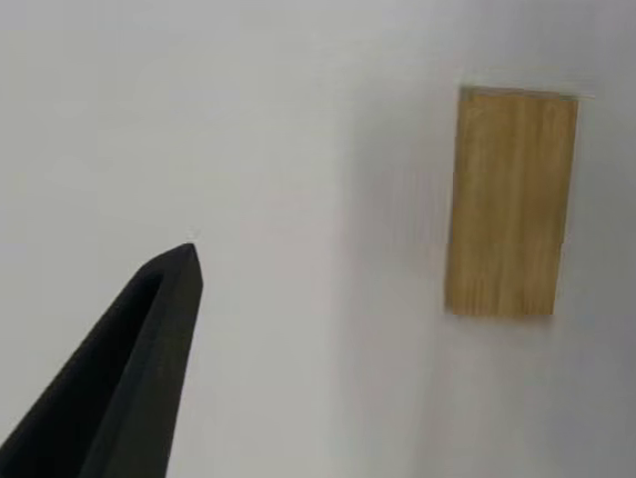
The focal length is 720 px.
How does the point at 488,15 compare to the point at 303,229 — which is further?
the point at 303,229

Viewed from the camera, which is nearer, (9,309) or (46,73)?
(46,73)

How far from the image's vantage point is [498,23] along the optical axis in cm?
19.6

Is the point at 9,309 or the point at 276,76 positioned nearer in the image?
the point at 276,76

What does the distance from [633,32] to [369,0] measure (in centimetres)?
7.2

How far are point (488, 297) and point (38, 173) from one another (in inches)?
5.56

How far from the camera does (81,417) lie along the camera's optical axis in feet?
0.28

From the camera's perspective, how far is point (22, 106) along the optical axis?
22.5 centimetres

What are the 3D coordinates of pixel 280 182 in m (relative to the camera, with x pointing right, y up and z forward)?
(-0.010, 0.016, 0.217)

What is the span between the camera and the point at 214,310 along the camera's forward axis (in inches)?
9.04

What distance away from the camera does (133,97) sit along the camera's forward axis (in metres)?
0.22

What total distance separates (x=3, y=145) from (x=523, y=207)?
15.6cm

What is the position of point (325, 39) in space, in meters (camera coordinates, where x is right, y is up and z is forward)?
(0.003, 0.055, 0.205)

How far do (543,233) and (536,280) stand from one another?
1.2cm

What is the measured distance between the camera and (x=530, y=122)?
17.5 centimetres

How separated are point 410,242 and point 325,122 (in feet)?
0.14

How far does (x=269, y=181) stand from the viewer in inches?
8.55

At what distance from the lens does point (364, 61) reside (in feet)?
0.67

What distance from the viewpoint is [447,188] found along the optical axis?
8.19 inches

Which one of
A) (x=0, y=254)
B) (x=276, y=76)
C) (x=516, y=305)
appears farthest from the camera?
(x=0, y=254)

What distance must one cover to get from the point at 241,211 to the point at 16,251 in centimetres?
7.5

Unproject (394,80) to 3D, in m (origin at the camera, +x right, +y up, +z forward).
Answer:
(0.022, 0.044, 0.204)

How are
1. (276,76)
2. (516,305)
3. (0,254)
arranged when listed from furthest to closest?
(0,254)
(276,76)
(516,305)
